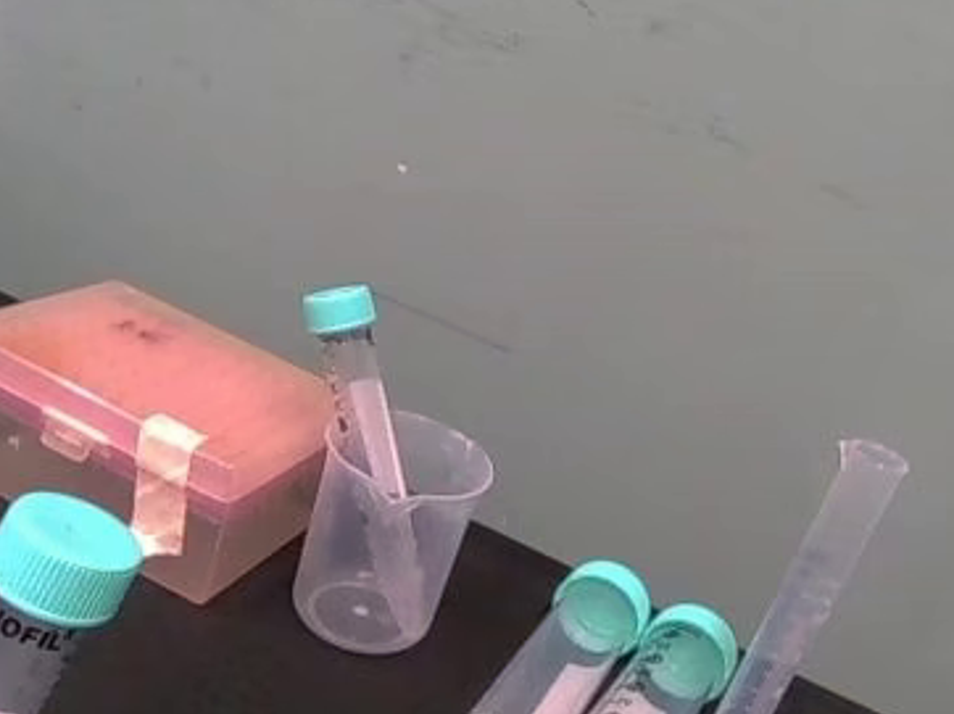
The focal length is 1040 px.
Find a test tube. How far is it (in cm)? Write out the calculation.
Position in the image: (552, 681)
Opposite edges: (514, 656), (585, 707)
Size in the image = sqrt((585 - 514)^2 + (707 - 656)^2) = 87 px
Real size ≈ 2.9 cm
Distance from the camera = focal length * real size / size in the image = 1040 * 2.9 / 87 = 34.7 cm
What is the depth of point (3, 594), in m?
0.16
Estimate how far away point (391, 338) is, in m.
0.74
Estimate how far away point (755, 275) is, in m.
0.64
